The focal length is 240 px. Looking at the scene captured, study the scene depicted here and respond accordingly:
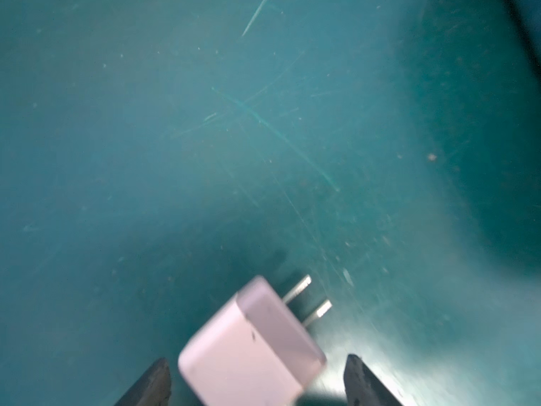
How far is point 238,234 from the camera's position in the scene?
0.114 m

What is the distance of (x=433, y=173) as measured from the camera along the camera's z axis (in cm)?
12.6

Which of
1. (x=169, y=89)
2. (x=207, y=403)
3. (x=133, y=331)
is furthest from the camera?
(x=169, y=89)

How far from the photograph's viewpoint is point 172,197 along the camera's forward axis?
4.51 inches

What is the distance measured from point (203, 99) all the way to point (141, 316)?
0.103 m

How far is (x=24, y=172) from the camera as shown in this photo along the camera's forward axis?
110mm

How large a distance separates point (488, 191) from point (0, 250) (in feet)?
0.782

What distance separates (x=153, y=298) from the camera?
10.6cm

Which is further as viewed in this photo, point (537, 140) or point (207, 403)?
point (537, 140)

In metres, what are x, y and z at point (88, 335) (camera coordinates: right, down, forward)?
(-0.083, 0.056, 0.101)

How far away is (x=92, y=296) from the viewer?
10.4 centimetres

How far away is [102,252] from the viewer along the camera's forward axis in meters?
0.108

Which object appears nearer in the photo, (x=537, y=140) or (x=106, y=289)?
(x=106, y=289)

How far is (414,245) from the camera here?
120mm

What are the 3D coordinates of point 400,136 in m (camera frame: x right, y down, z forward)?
(0.065, -0.031, 0.128)

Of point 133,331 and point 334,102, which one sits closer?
point 133,331

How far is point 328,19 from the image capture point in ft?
0.441

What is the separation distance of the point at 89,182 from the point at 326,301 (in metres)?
0.126

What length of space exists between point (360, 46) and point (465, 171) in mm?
80

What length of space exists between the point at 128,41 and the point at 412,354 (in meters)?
0.201

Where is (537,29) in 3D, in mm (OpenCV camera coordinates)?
(127, -77, 128)

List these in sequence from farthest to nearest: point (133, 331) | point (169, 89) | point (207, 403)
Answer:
point (169, 89) → point (133, 331) → point (207, 403)

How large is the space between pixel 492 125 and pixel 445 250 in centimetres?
6.7
